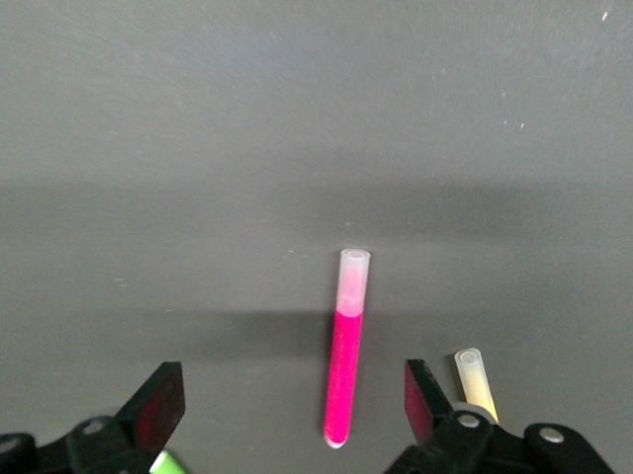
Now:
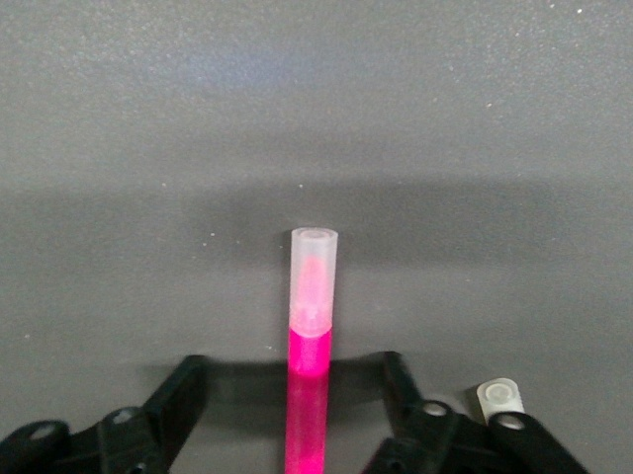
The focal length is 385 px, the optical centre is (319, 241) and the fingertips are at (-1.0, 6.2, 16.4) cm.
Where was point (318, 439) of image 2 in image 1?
[350, 392]
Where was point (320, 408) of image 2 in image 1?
[354, 362]
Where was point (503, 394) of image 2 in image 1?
[471, 357]
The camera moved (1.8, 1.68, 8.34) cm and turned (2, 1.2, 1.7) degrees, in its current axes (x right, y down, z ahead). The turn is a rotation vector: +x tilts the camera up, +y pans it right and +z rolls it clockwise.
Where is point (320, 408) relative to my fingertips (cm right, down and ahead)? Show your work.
Same point in image 1: (354, 362)
Lens distortion: small
Without the rotation = (354, 362) rotated by (-2, -1.2, -1.7) degrees = (350, 376)
Disparity in y = 376 - 408 = -32 px
Pixels from centre = 376 - 241 = 135 px
Depth = (focal length * move down - pixels from centre * move ahead) / disparity = (385 * 1.68 - 135 * 8.34) / (-32) = (646.8 - 1125.9) / (-32) = -479.1 / (-32) = 15.0 cm
Right of the camera = (x - centre x) * depth / focal length = (320 - 319) * 15.0 / 385 = 0.0 cm
Down from the camera = (y - centre y) * depth / focal length = (408 - 241) * 15.0 / 385 = 6.5 cm
From the fingertips = (right, down, depth) - fingertips = (0.0, 6.5, 15.0) - (-1.0, 6.2, 16.4) = (1.0, 0.3, -1.4) cm
Would closing now pinch that exact spot? yes
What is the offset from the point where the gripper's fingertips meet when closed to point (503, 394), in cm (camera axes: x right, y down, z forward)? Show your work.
Same point in image 1: (471, 357)
Lens distortion: small
Without the rotation = (471, 357) rotated by (-2, -1.2, -1.7) degrees = (467, 366)
Disparity in x = 467 - 503 = -36 px
Pixels from centre = 467 - 319 = 148 px
Depth = (focal length * move right - pixels from centre * move ahead) / disparity = (385 * 1.8 - 148 * 8.34) / (-36) = (693 - 1234.32) / (-36) = -541.32 / (-36) = 15.0 cm
Right of the camera = (x - centre x) * depth / focal length = (503 - 319) * 15.0 / 385 = 7.2 cm
Down from the camera = (y - centre y) * depth / focal length = (394 - 241) * 15.0 / 385 = 6.0 cm
From the fingertips = (right, down, depth) - fingertips = (7.2, 6.0, 15.0) - (-1.0, 6.2, 16.4) = (8.2, -0.2, -1.4) cm
Would closing now pinch that exact spot? no
